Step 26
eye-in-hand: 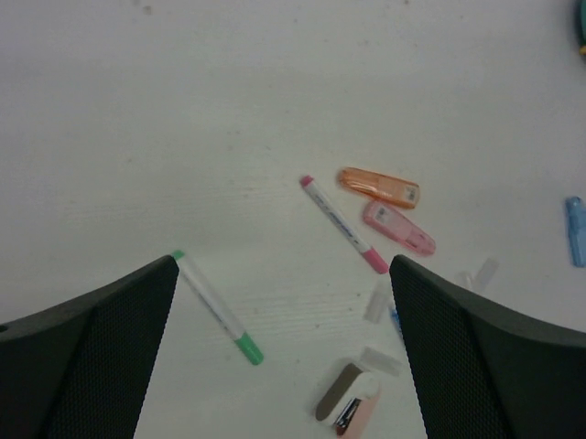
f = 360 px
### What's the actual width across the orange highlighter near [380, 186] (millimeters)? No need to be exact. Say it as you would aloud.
Twenty-six millimetres.

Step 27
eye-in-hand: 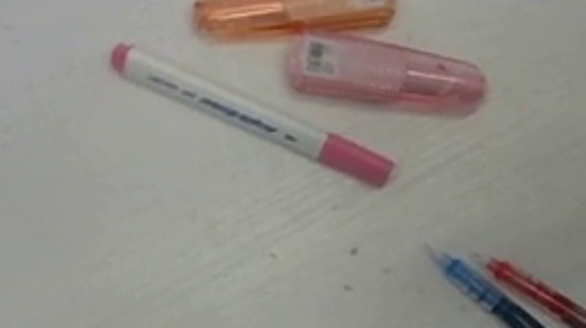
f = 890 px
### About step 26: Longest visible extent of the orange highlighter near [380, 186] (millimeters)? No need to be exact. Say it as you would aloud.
Eighty-seven millimetres.

